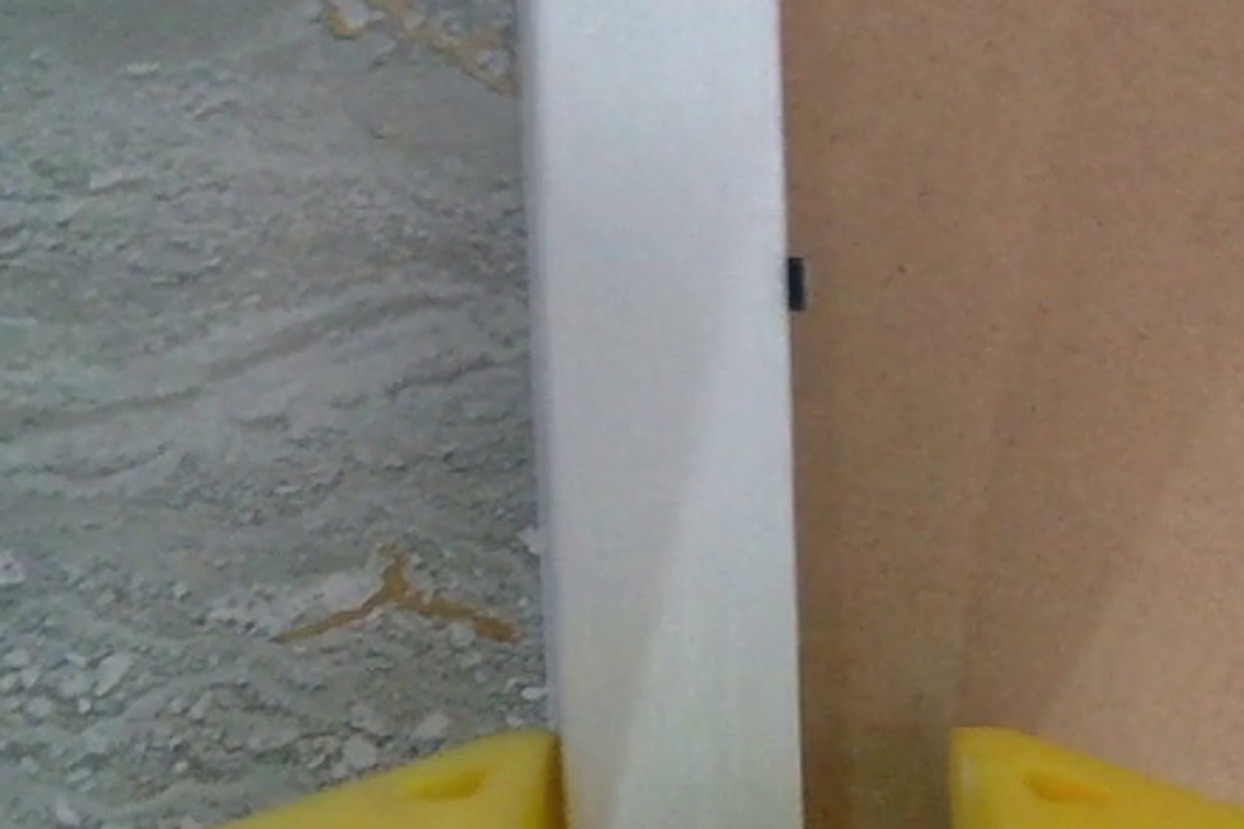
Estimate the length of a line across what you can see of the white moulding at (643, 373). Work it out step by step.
True size ≈ 1.8 cm
Endpoints: (537, 377), (786, 369)
Size in the image = √((786 - 537)² + (377 - 369)²) = 249 px
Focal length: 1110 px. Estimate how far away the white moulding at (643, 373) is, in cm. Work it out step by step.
Distance from the camera = focal length × true size / size in the image = 1110 × 1.8 / 249 = 8.0 cm
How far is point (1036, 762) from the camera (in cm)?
8.1
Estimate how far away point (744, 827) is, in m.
0.083
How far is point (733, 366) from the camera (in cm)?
8.1
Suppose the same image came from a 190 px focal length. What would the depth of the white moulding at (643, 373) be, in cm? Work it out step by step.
Distance from the camera = focal length × true size / size in the image = 190 × 1.8 / 249 = 1.4 cm
